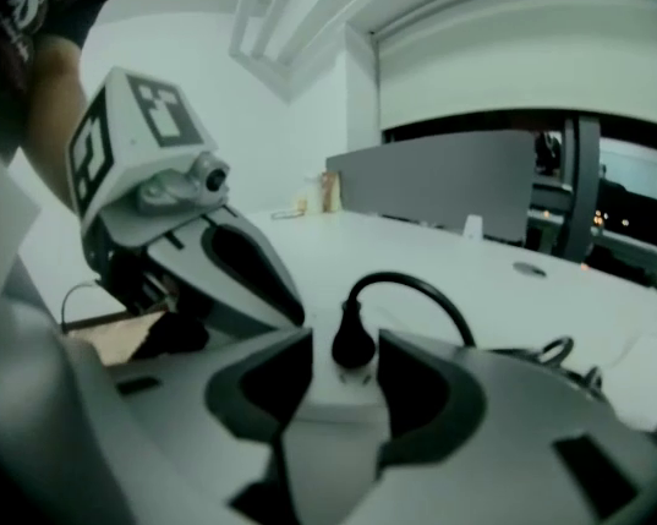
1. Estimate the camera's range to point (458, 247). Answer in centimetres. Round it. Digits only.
34
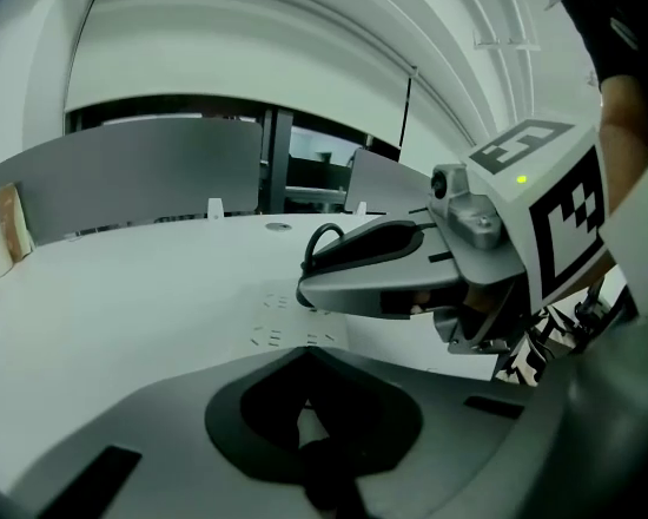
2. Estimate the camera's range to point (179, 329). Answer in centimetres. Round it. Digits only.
13
